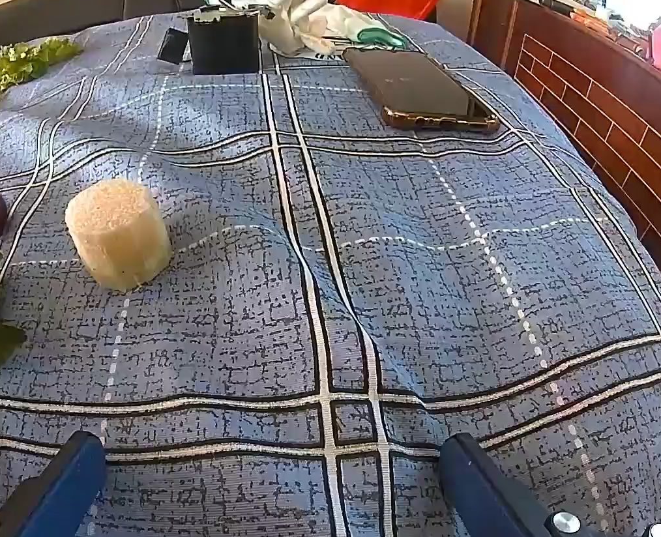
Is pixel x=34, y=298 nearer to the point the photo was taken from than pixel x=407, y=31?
yes
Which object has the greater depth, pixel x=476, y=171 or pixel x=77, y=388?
pixel x=476, y=171
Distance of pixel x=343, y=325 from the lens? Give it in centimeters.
12.8 centimeters
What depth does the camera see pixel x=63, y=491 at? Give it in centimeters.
6.3 centimeters
